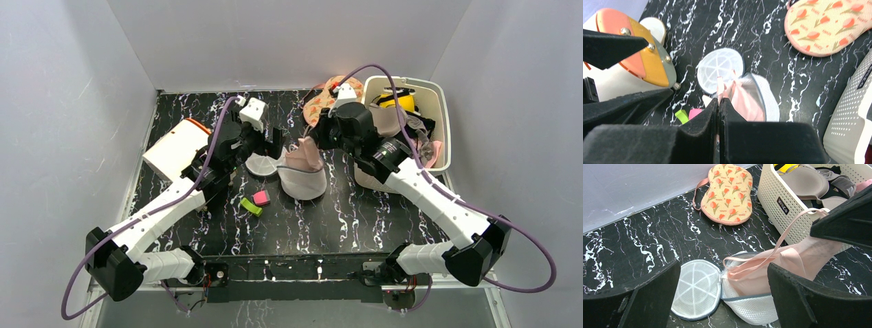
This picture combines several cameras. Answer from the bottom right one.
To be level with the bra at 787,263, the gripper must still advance 0.9 inches.
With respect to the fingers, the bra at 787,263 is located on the right.
